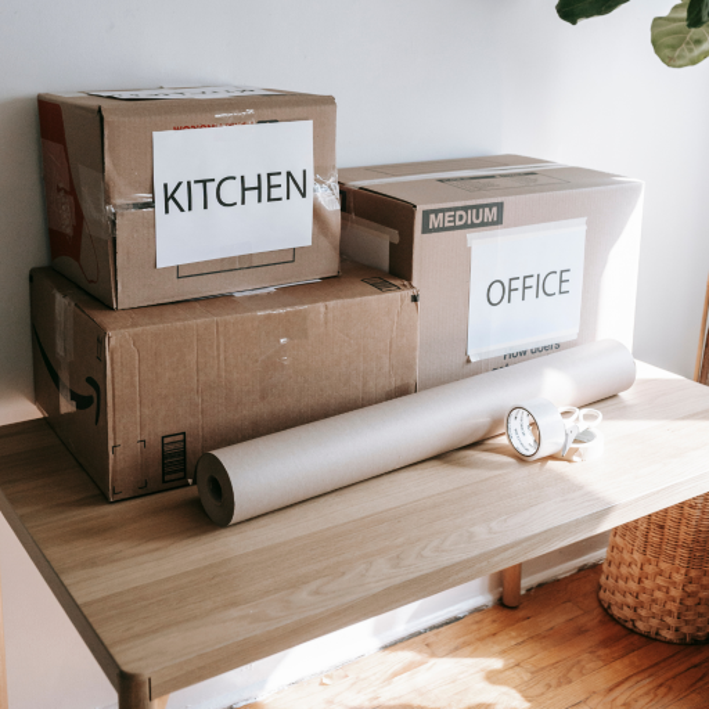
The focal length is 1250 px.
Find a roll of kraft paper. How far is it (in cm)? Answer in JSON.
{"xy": [396, 431], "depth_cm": 184.1}
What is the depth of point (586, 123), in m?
2.58
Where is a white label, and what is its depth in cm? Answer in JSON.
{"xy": [184, 93], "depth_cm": 186.7}
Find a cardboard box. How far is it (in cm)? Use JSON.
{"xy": [213, 370], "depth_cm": 179.0}
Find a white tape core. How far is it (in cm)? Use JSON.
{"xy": [522, 431], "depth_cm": 195.4}
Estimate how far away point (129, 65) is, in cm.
198.0
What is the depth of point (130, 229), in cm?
173.8
